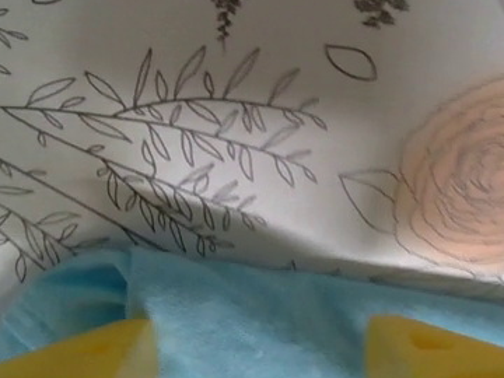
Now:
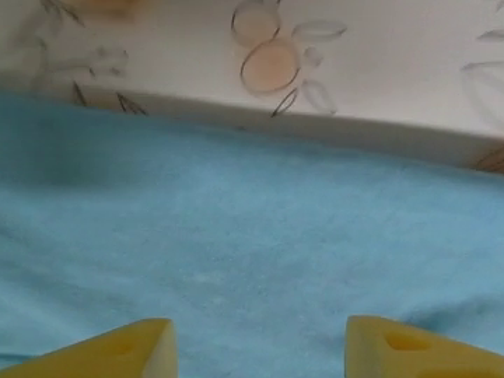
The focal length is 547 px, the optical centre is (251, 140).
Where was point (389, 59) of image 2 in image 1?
out of view
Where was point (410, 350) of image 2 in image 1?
on the gripper
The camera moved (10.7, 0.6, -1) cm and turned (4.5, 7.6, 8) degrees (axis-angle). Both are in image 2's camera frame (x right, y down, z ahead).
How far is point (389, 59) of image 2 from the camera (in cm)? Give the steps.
In image 1: out of view, so can't triangulate
Depth ≈ 12.0 cm
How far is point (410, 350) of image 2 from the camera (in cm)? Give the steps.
In image 1: it moves with the camera, so can't triangulate
Depth ≈ 7.5 cm
